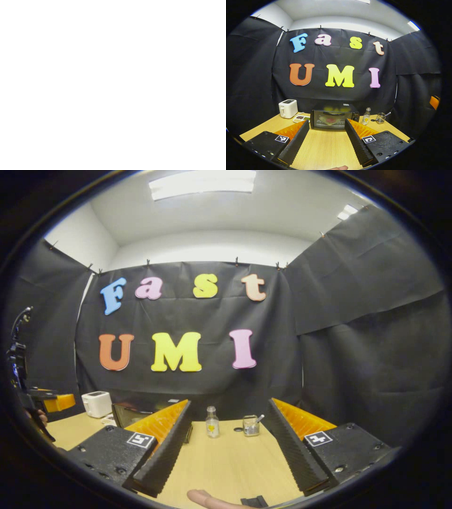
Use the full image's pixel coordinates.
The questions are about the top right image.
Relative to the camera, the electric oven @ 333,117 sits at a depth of 47.7 cm.
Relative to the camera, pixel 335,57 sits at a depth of 88.8 cm.
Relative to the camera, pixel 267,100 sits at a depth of 58.7 cm.
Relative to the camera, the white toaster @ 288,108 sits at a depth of 51.1 cm.
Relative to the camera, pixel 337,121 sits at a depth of 48.3 cm.
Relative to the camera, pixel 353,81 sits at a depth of 90.3 cm.
